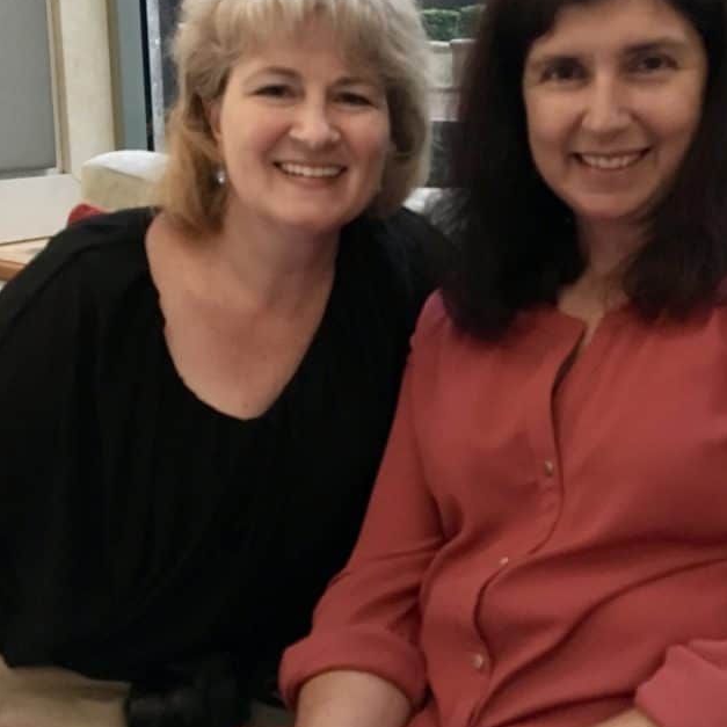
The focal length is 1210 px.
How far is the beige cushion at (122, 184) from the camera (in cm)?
196.3
